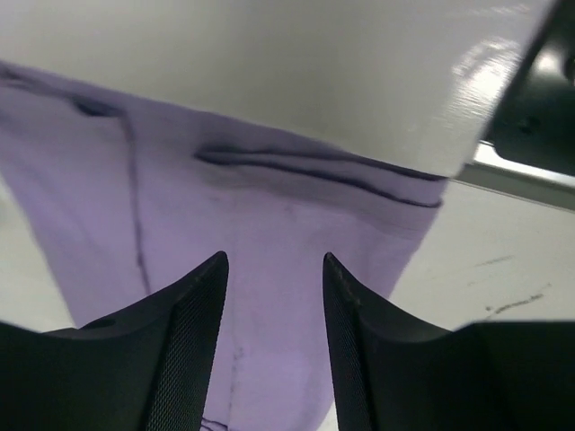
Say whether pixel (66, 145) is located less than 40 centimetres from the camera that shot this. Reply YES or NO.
YES

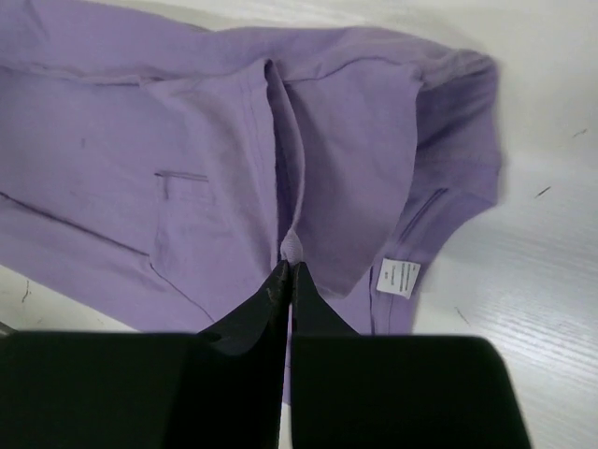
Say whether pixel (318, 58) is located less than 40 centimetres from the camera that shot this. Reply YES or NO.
YES

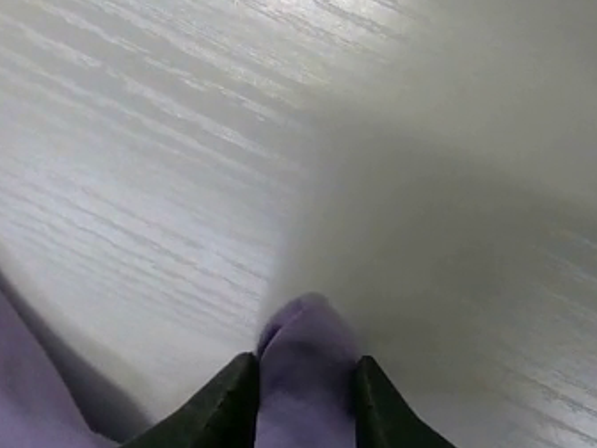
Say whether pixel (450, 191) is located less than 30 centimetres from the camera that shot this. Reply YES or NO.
YES

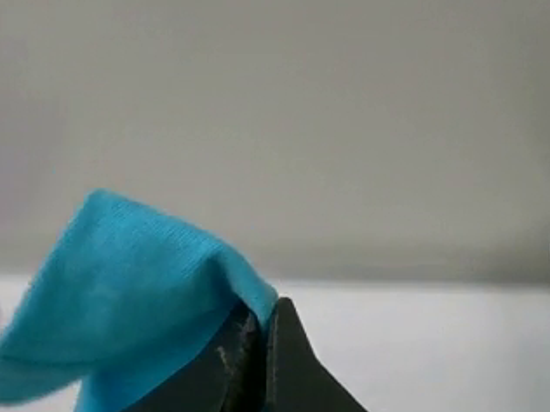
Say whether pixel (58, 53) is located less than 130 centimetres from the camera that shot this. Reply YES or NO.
YES

